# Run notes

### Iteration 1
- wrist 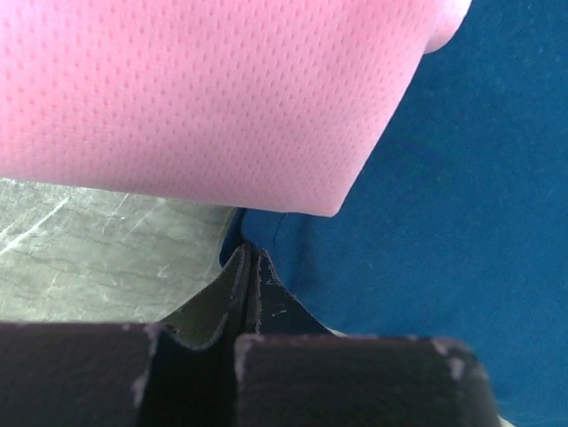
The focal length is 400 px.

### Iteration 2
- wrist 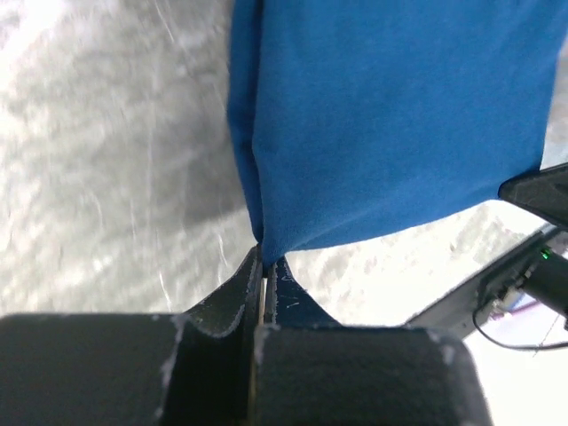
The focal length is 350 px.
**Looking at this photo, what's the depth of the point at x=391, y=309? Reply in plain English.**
Roughly 31.6 centimetres.

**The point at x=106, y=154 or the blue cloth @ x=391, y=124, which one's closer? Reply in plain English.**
The point at x=106, y=154, it seems.

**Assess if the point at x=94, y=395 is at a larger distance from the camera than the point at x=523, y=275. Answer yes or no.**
no

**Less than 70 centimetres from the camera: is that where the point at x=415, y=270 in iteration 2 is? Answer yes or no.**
yes

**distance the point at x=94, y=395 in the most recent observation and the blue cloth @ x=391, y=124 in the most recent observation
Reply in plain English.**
Close to 18.1 centimetres.

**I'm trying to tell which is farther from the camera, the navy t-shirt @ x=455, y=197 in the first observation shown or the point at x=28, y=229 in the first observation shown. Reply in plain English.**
The navy t-shirt @ x=455, y=197 in the first observation shown, it's more distant.

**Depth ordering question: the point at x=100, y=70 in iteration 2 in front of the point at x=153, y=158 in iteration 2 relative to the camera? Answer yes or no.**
yes

